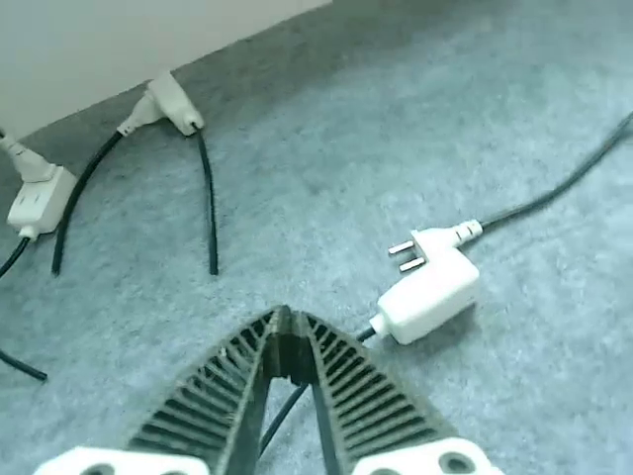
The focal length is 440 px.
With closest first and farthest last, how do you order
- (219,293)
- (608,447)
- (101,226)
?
(608,447) < (219,293) < (101,226)

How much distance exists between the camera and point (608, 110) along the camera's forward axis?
0.980 feet

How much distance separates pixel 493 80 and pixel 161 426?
0.337 m

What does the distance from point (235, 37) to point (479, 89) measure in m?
0.218

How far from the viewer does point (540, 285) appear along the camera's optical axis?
0.782ft

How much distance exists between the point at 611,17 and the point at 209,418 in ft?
1.382

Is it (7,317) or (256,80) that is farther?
(256,80)

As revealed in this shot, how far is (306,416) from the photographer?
8.85 inches

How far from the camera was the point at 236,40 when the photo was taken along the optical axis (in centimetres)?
40.3

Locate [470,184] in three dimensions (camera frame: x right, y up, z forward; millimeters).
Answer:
(91, 34, 286)

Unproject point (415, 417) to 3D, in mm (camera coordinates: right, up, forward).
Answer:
(17, -34, 84)

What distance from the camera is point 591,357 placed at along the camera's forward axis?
0.697 feet

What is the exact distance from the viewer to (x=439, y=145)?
1.018ft

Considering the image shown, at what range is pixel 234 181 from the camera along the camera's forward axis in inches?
13.03

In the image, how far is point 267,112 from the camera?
1.208 ft

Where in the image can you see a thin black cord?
[282,411]

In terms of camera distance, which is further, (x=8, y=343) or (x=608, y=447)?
(x=8, y=343)

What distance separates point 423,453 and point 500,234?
0.210 meters
